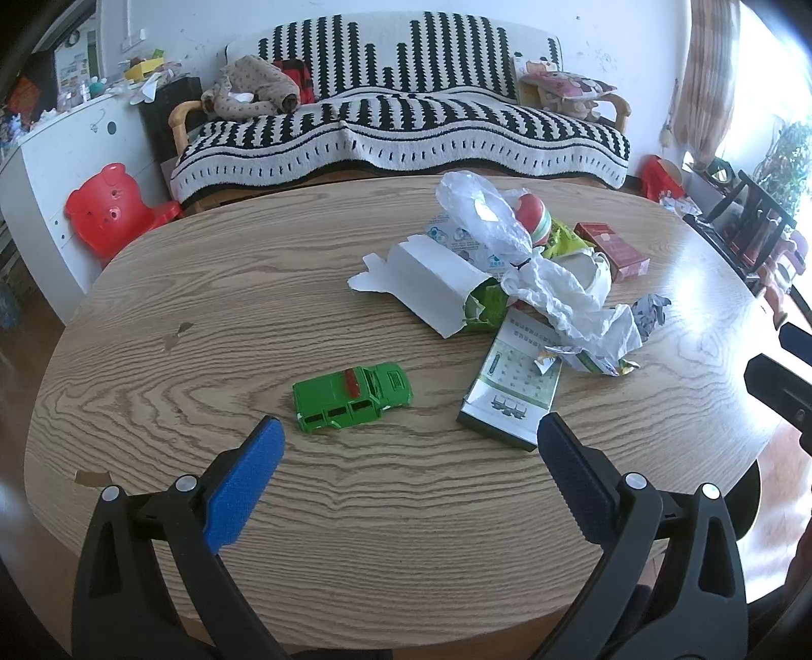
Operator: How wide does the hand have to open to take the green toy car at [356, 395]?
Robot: 3.6 centimetres.
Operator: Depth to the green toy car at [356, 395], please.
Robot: 19.1 centimetres.
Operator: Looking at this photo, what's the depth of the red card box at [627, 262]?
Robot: 28.8 centimetres.
